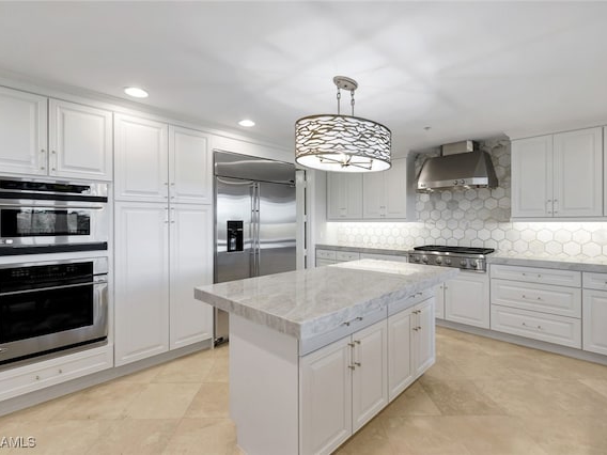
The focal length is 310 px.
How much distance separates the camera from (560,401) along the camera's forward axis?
7.42 feet

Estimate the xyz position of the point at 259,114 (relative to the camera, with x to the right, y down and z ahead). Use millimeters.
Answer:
(-424, -1077, 2927)

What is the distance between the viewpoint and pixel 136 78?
2199 mm

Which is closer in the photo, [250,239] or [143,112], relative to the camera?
[143,112]

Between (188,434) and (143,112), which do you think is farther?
(143,112)

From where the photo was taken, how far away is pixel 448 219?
13.9 ft

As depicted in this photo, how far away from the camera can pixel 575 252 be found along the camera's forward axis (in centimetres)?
336

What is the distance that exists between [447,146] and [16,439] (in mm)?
4786

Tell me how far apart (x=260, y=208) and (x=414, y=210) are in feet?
7.54

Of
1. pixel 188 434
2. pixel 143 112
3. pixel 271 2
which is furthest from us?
pixel 143 112

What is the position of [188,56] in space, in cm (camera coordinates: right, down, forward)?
(-71, -107, 191)

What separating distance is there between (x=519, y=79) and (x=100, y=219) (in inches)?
132

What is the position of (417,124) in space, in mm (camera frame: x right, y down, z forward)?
(1181, -1072, 3184)

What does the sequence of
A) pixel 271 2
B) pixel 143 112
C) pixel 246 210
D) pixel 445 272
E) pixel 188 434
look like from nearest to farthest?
pixel 271 2
pixel 188 434
pixel 445 272
pixel 143 112
pixel 246 210

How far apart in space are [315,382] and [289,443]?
31 centimetres

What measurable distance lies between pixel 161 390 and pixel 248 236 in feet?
5.53

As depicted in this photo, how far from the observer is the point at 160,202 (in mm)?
2843

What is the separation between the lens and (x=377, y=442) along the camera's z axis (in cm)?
184

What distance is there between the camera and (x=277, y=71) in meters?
2.08

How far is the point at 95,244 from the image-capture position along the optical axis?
8.12 ft

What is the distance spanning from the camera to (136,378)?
263 centimetres

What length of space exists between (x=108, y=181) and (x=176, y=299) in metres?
1.23

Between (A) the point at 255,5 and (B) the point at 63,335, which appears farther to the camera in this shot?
(B) the point at 63,335
